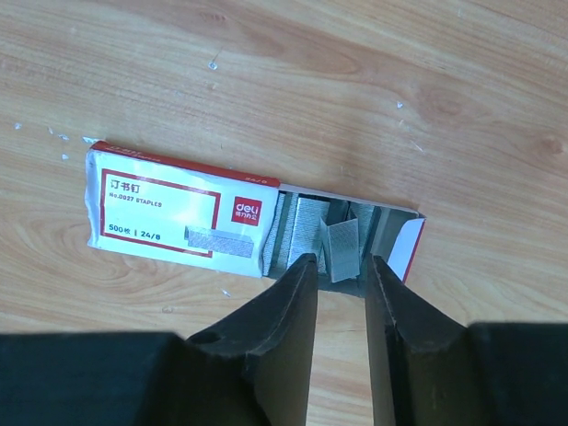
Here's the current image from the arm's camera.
1. Is the red label at <246, 215> or the box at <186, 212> nearer my end effector?
the red label
